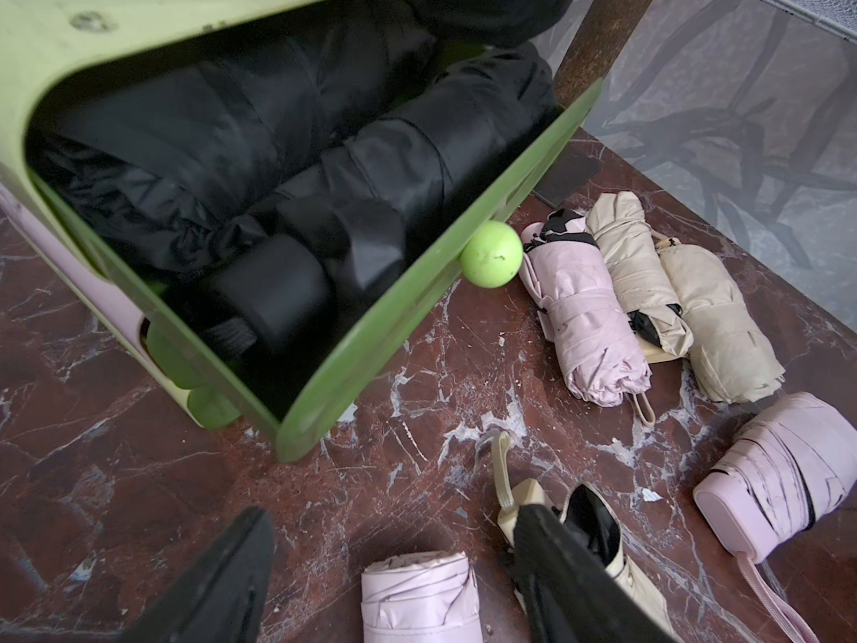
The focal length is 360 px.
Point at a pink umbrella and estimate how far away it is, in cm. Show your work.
Position in the image: (564, 275)
Edge pixels: (543, 223), (619, 403)
Span in pixels = √((619 − 543)² + (403 − 223)²) = 195 px
Actual span ≈ 16.9 cm
Depth = focal length × actual span / span in pixels = 360 × 16.9 / 195 = 31.2 cm
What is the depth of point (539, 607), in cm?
8.1
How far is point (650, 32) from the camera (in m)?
0.529
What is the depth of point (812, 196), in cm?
46.9
